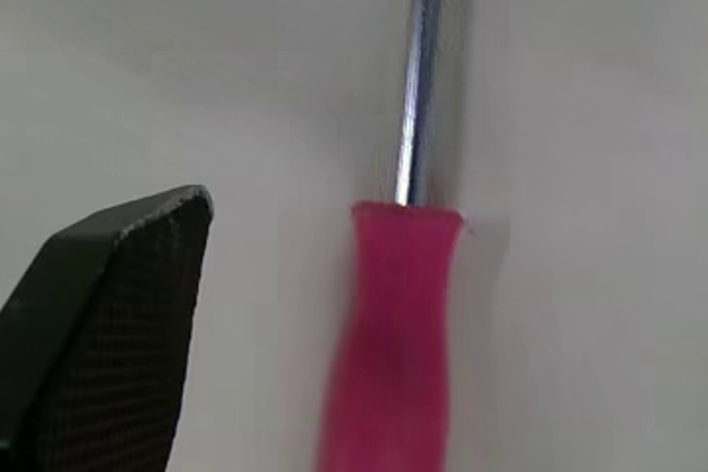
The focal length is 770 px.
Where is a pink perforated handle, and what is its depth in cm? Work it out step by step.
Position in the image: (384, 439)
Endpoints: (325, 408), (447, 420)
Size in the image = sqrt((447 - 325)^2 + (420 - 408)^2) = 123 px
Actual size: about 1.8 cm
Distance = focal length * actual size / size in the image = 770 * 1.8 / 123 = 11.3 cm
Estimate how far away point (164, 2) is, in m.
0.123
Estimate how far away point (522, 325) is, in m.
0.119
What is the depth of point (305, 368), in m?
0.114
